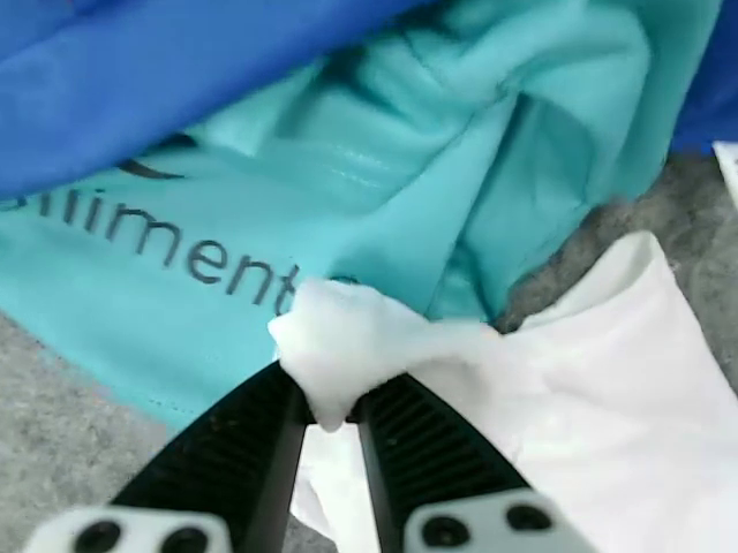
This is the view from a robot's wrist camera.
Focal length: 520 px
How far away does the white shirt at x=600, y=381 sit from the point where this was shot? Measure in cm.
14.9 cm

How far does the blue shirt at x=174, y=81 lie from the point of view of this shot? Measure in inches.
3.6 in

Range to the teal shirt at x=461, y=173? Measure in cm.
12.2 cm

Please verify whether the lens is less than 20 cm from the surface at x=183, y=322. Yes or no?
Yes

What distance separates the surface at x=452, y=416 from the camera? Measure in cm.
10.1 cm

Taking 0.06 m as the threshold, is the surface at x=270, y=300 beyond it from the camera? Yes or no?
Yes

